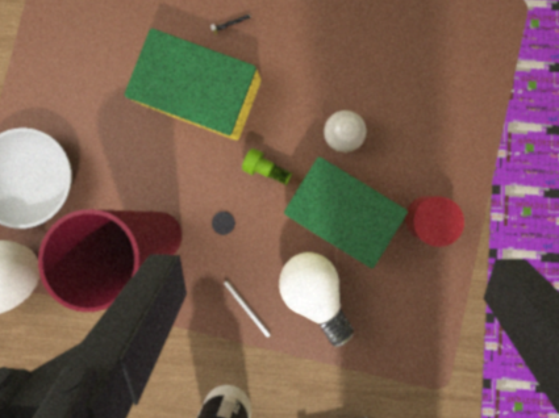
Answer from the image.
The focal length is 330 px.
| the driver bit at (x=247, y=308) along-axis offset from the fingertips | 0.16 meters |
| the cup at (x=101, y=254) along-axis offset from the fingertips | 0.14 meters |
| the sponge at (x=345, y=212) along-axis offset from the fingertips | 0.17 meters |
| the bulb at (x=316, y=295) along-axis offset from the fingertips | 0.13 meters |
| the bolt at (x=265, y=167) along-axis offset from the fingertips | 0.20 meters |
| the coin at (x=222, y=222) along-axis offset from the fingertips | 0.20 meters |
